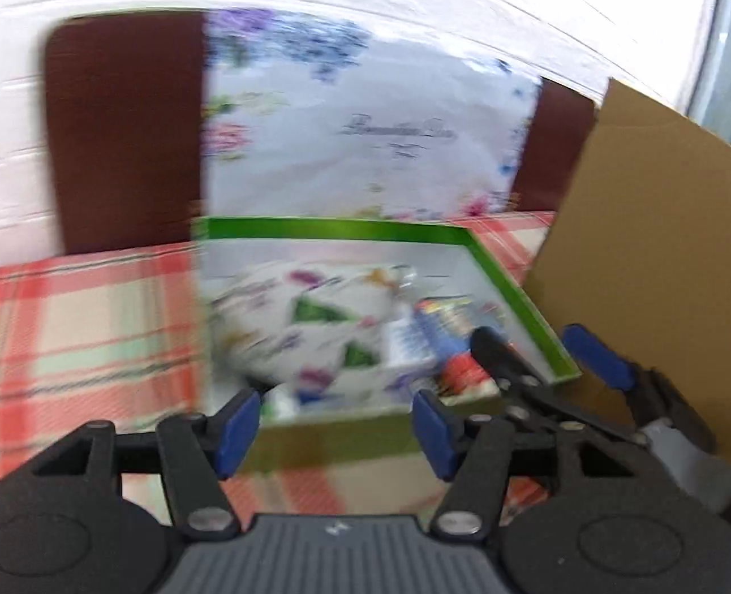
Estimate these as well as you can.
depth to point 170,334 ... 32.2 centimetres.
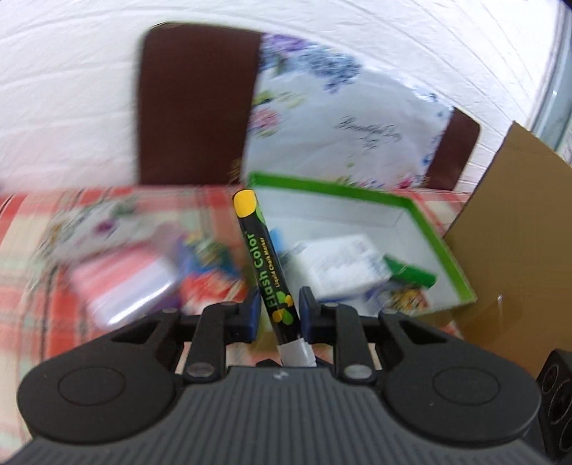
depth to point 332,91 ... 37.9 centimetres.
